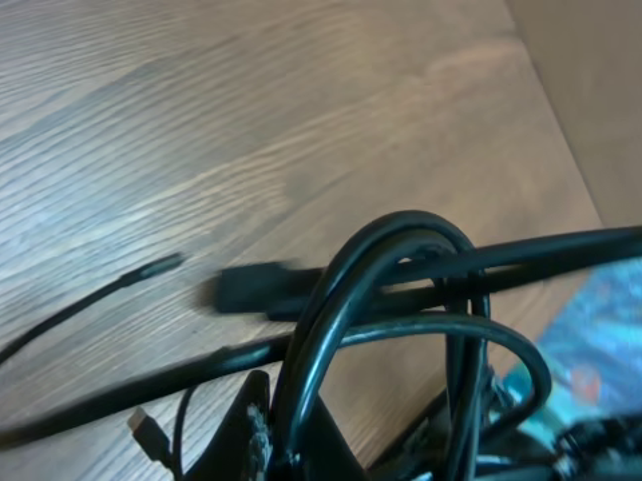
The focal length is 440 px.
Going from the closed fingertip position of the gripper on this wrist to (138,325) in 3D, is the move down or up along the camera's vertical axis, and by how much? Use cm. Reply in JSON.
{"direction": "down", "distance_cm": 4.3}

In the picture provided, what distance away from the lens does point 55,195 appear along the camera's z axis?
14.02 inches

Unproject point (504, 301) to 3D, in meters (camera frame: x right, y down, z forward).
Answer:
(0.263, 0.088, 0.646)

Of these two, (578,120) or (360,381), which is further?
(578,120)

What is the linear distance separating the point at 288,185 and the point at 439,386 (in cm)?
31.8

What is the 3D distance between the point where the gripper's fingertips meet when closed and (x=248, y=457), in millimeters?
35

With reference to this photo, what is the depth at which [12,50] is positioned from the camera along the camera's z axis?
352 mm

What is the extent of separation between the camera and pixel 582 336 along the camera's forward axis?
981mm

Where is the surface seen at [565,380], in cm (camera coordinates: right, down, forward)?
(57.7, 33.2, 107.1)

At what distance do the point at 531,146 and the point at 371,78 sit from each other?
1.064ft

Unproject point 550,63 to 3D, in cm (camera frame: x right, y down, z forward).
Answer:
(37.4, -29.1, 73.9)

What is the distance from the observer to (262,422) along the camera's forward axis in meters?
0.070

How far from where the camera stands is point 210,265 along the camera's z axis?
0.422 meters

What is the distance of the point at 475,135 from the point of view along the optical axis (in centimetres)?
65.6

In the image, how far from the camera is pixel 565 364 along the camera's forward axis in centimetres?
105.1

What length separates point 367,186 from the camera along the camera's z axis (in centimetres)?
53.8

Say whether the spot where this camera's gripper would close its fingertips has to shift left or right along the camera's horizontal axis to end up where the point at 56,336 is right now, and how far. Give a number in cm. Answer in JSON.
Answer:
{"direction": "left", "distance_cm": 21.2}

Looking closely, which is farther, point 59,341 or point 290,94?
point 290,94

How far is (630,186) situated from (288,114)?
1.955 ft

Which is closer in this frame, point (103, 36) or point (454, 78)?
point (103, 36)

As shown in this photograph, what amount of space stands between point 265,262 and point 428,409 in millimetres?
281

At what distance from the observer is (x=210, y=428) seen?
1.321ft

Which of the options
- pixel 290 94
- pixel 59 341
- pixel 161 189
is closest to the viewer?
pixel 59 341

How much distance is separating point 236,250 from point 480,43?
1.724ft

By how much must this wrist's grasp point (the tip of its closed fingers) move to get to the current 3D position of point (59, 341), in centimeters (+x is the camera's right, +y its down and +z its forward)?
(-21.0, 5.1, 25.0)

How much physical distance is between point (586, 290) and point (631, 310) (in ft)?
0.265

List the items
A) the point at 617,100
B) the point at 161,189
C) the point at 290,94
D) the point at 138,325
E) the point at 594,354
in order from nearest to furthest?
1. the point at 138,325
2. the point at 161,189
3. the point at 290,94
4. the point at 617,100
5. the point at 594,354
